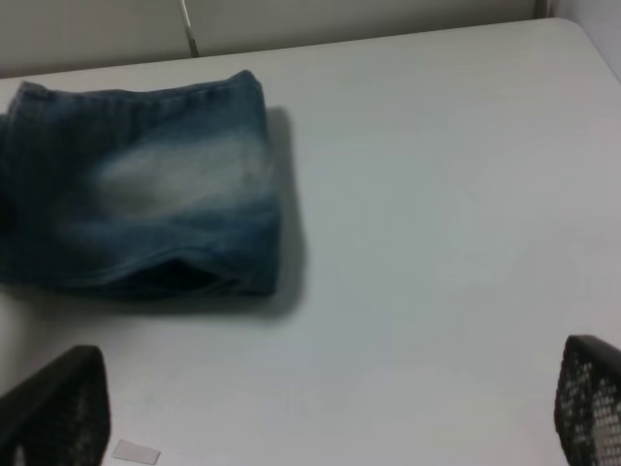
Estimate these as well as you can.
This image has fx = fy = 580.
How much reach is still needed along the approach axis to get level with the gathered denim in centimeters? Answer in a sentence. Answer: In the gripper's forward direction, the gap from the tips to the gathered denim measures 37.1 centimeters.
Looking at the gripper, is the gathered denim off to its left or its right? Answer in a sentence. Answer: The gathered denim is positioned to the gripper's left.
